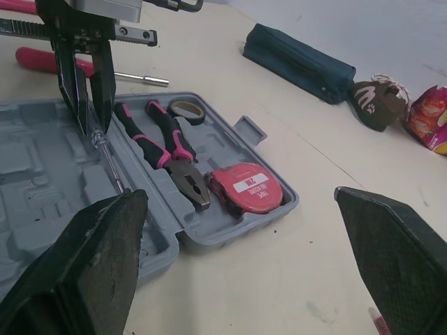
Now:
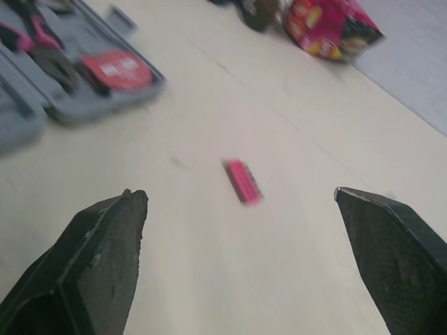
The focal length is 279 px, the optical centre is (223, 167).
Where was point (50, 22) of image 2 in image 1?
[185, 133]
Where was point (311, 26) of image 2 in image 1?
[440, 125]
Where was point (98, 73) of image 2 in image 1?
[229, 190]
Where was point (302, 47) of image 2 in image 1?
[428, 145]
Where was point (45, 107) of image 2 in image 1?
[176, 232]
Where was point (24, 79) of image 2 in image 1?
[161, 199]
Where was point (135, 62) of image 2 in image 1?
[266, 177]
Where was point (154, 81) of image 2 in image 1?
[285, 200]
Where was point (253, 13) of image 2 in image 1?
[371, 111]
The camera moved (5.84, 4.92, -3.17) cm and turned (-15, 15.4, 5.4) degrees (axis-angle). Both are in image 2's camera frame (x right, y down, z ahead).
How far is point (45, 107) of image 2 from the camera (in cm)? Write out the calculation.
Match in image 1: (176, 232)
Lens distortion: small
Corrected for the turn = (176, 232) rotated by (15, -15.4, -5.4) degrees = (99, 168)
Parallax in y = 168 - 107 = 61 px
Pixels from centre = 168 - 167 = 1 px
Depth = (focal length · move down - pixels from centre · move ahead) / parallax = (279 · 4.92 - 1 · (-3.17)) / 61 = (1372.68 - (-3.17)) / 61 = 1375.85 / 61 = 22.6 cm
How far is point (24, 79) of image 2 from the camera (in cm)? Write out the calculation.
Match in image 1: (161, 199)
Lens distortion: small
Corrected for the turn = (161, 199) rotated by (15, -15.4, -5.4) degrees = (75, 135)
Parallax in y = 135 - 79 = 56 px
Pixels from centre = 135 - 167 = -32 px
Depth = (focal length · move down - pixels from centre · move ahead) / parallax = (279 · 4.92 - (-32) · (-3.17)) / 56 = (1372.68 - 101.44) / 56 = 1271.24 / 56 = 22.7 cm
